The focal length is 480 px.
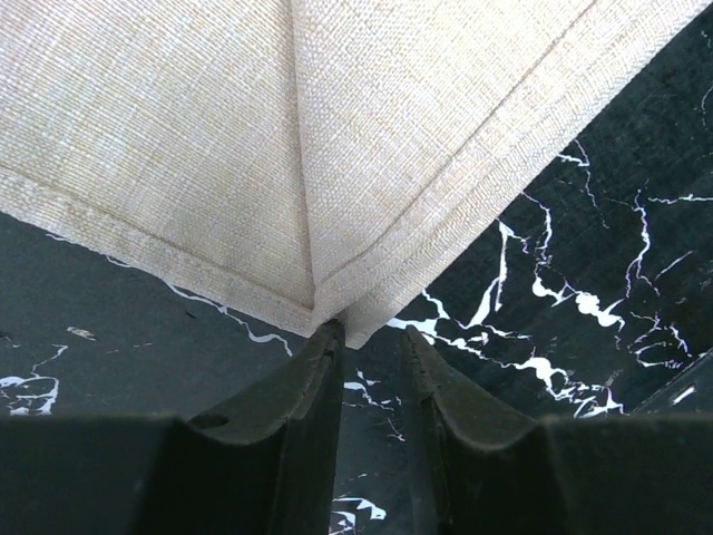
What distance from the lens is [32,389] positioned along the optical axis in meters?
0.145

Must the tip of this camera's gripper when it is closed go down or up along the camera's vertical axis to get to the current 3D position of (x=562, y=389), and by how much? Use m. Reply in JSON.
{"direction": "down", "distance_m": 0.035}

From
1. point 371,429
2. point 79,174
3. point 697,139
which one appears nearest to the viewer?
point 79,174

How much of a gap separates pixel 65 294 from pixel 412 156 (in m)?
0.100

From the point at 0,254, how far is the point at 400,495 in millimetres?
187

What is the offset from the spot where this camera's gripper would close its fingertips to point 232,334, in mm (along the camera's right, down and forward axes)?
(-43, 2, 3)

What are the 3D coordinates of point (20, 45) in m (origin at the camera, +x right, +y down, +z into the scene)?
(-0.065, -0.043, 0.096)

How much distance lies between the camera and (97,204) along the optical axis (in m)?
0.111

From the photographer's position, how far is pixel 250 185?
0.125 meters

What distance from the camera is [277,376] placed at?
0.099m

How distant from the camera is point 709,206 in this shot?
0.172m

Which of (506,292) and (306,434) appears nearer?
(306,434)

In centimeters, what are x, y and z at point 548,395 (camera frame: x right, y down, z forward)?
(8.6, 5.7, 21.0)

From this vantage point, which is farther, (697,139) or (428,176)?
(697,139)

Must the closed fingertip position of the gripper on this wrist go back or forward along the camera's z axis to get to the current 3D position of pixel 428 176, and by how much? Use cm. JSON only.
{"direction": "back", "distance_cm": 1.9}

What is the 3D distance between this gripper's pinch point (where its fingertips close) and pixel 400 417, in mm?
62

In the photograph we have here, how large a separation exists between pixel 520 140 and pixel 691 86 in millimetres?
64

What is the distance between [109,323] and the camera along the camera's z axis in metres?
0.139

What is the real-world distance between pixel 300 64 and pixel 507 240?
88 mm

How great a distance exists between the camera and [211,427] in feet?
0.228

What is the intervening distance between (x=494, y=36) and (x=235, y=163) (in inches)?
2.74

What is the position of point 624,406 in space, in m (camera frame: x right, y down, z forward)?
(0.133, 0.069, 0.232)

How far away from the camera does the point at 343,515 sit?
221 mm

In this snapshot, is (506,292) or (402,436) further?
(402,436)

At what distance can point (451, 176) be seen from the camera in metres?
0.130

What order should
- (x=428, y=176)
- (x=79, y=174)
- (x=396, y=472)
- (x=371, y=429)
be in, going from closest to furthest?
(x=79, y=174) → (x=428, y=176) → (x=371, y=429) → (x=396, y=472)
